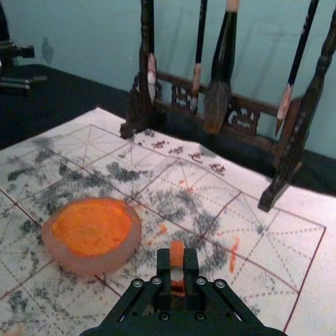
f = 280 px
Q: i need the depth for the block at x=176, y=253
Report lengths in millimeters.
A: Estimated at 154 mm.
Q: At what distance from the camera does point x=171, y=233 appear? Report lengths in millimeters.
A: The depth is 299 mm.
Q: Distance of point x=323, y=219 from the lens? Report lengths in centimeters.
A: That's 31.1 cm.
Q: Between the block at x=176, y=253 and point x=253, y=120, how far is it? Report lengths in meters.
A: 0.240 m
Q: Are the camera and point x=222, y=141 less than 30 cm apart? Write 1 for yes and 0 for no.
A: 0
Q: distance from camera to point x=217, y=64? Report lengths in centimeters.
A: Depth: 31.7 cm.
